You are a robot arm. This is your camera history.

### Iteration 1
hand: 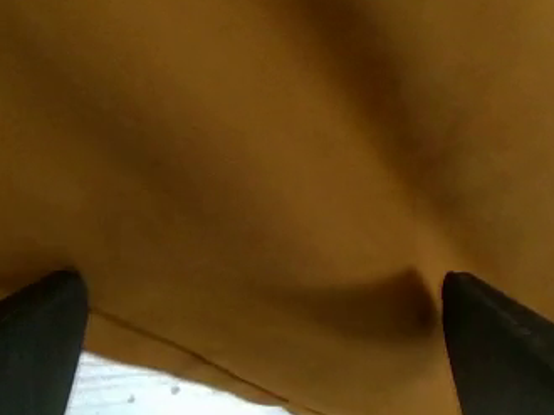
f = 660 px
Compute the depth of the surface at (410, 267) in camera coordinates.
The depth of the surface at (410, 267) is 17.7 centimeters.

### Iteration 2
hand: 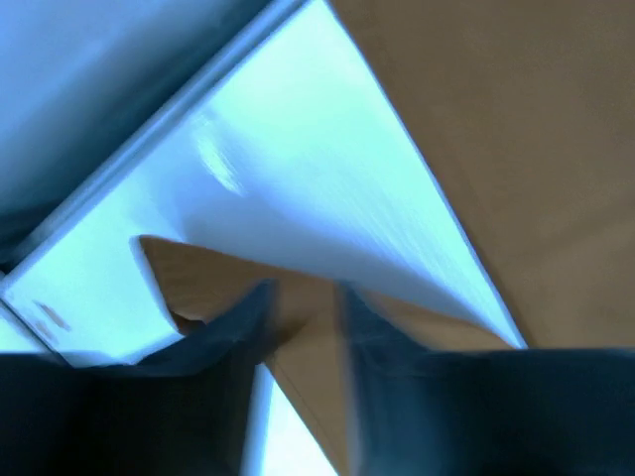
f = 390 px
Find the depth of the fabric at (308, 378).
The distance from the camera to the fabric at (308, 378) is 31.1 centimeters.
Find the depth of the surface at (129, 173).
The surface at (129, 173) is at a depth of 28.1 centimeters.
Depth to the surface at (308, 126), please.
The distance from the camera to the surface at (308, 126) is 25.5 centimeters.

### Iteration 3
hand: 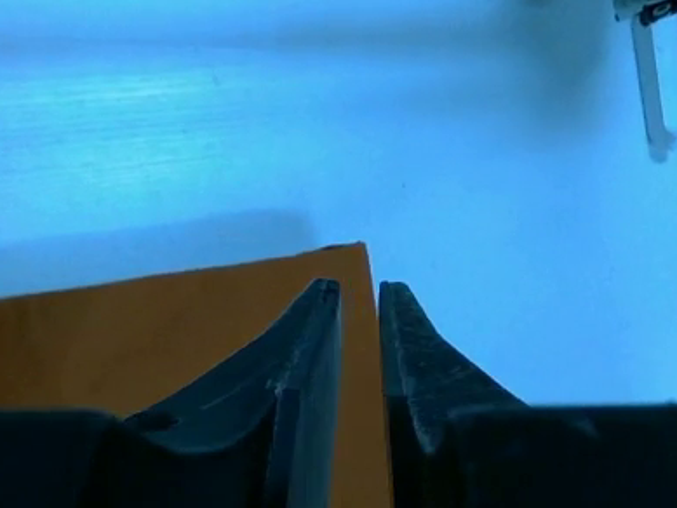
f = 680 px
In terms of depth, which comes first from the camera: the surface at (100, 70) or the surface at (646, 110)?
Weighing the surface at (100, 70) against the surface at (646, 110) for camera distance, the nearer is the surface at (100, 70).
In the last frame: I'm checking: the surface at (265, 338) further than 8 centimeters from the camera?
yep
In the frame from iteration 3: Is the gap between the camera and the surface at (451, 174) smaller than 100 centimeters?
yep
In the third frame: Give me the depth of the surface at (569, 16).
Seen from the camera, the surface at (569, 16) lies at a depth of 57.1 centimeters.
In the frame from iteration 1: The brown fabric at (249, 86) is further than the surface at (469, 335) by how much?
The brown fabric at (249, 86) sits deeper in the scene than the surface at (469, 335), by 2.3 centimeters.
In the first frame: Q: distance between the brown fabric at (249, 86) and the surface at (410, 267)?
The estimated distance from the surface at (410, 267) to the brown fabric at (249, 86) is 6.6 centimeters.
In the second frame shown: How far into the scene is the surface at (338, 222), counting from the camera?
The camera's distance to the surface at (338, 222) comes out to 27.1 centimeters.
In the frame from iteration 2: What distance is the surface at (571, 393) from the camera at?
Measured from the camera, the surface at (571, 393) is 3.1 centimeters away.
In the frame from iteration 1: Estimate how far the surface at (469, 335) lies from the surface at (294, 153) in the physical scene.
As the crow flies, the surface at (294, 153) to the surface at (469, 335) is 5.9 centimeters.
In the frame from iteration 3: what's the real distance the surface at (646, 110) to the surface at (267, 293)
The surface at (646, 110) and the surface at (267, 293) are 44.2 centimeters apart.
